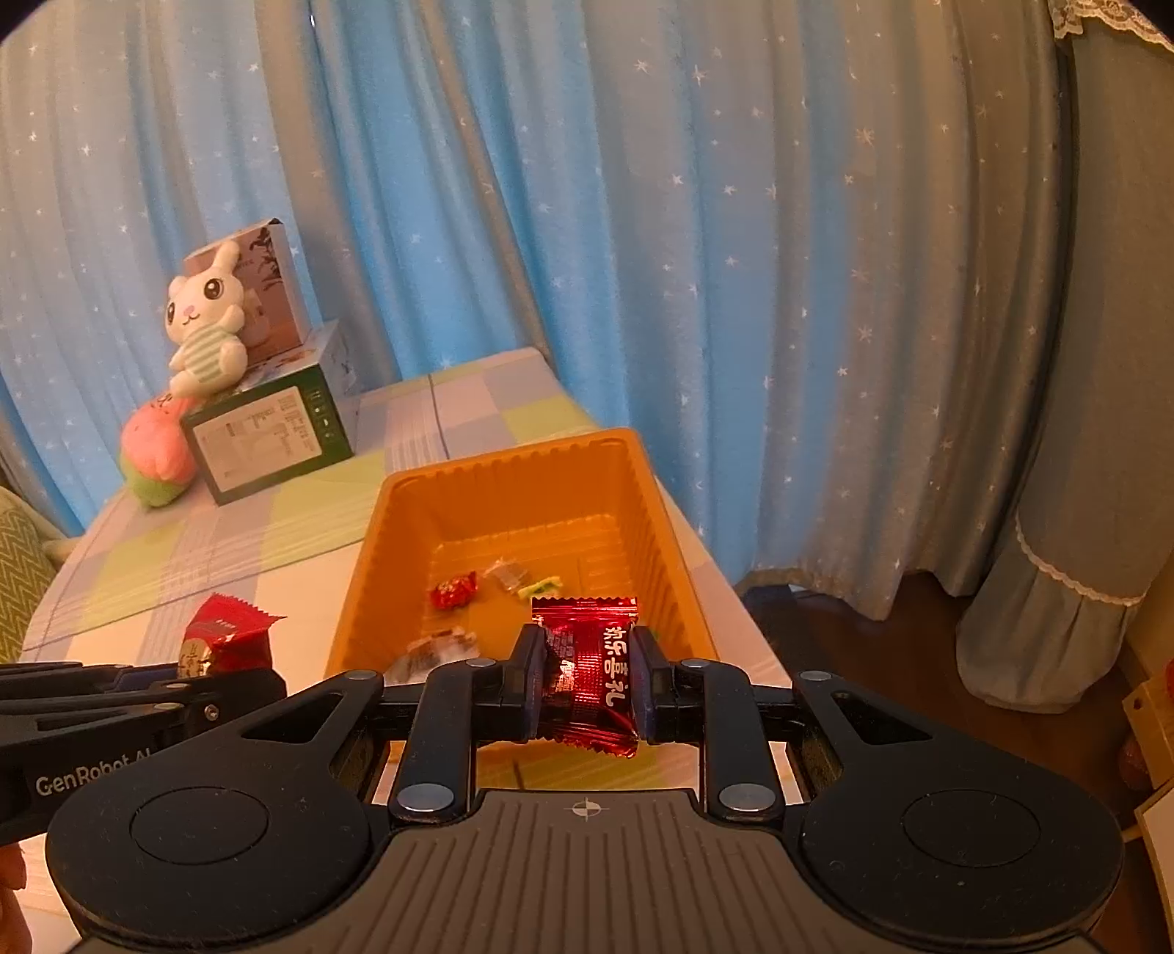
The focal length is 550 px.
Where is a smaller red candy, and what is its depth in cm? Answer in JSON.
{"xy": [458, 591], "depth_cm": 39.6}
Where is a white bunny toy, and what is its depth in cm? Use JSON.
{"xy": [205, 316], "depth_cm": 52.0}
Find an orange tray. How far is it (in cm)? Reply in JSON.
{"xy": [572, 508], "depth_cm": 46.3}
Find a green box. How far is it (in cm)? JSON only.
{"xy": [287, 422], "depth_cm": 58.2}
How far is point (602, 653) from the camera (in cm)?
13.7
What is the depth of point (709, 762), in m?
0.066
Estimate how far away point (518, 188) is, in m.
0.747
